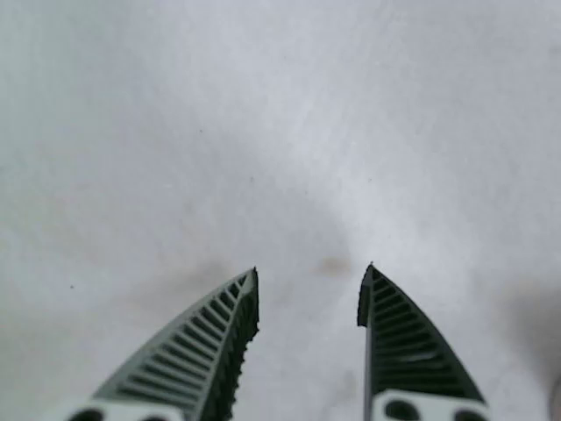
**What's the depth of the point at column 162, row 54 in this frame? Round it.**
14 cm

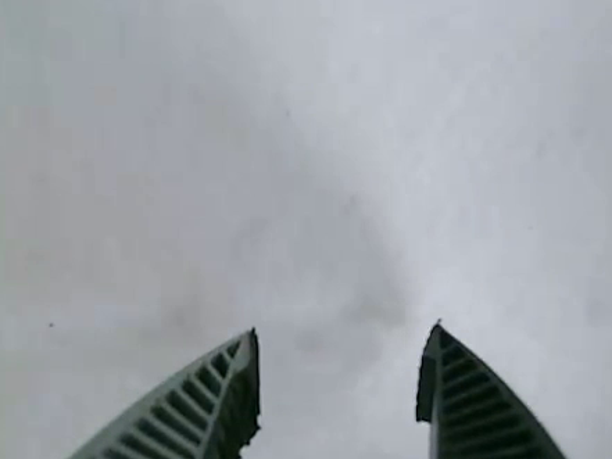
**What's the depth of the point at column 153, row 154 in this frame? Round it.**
15 cm

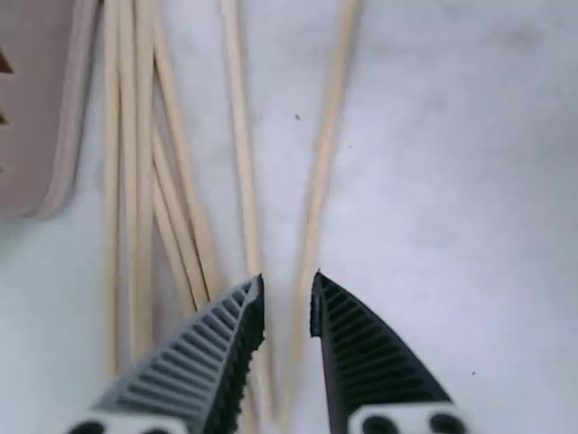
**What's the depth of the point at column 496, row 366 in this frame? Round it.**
15 cm

